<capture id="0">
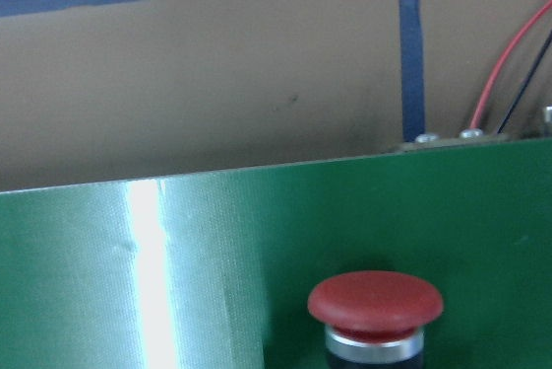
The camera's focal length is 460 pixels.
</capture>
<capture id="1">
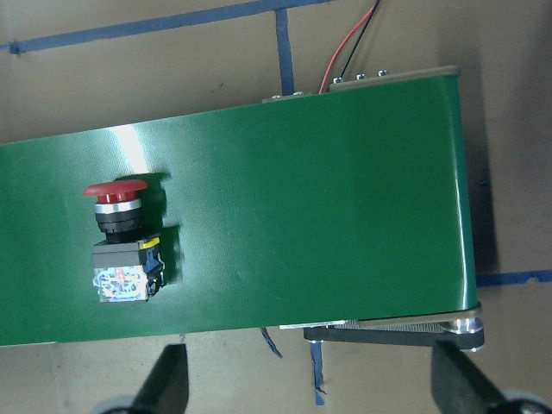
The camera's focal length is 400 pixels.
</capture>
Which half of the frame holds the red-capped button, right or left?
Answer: left
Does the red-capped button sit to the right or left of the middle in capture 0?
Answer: right
